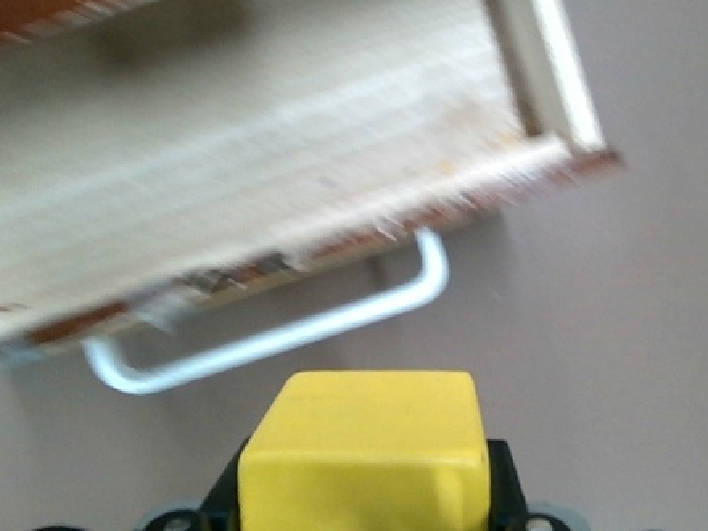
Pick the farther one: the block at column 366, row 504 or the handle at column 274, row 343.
handle
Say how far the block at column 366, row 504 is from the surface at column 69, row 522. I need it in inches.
16.3
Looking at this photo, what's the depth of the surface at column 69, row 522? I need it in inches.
18.1
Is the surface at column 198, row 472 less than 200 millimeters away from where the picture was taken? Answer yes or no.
No.
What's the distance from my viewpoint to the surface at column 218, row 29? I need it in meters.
0.311
